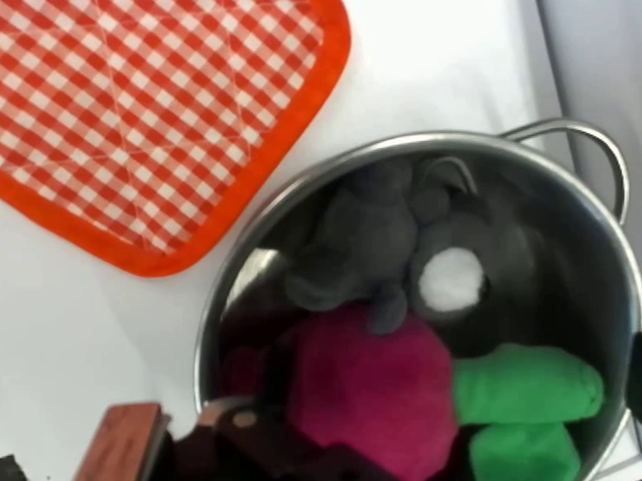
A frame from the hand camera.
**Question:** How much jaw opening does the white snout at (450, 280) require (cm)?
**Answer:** 2.0 cm

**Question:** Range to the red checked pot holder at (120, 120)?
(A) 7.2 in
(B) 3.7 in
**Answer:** A

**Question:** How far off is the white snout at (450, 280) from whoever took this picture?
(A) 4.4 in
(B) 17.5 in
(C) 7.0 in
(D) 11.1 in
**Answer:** C

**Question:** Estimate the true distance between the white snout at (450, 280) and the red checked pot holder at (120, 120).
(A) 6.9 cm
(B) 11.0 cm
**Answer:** B

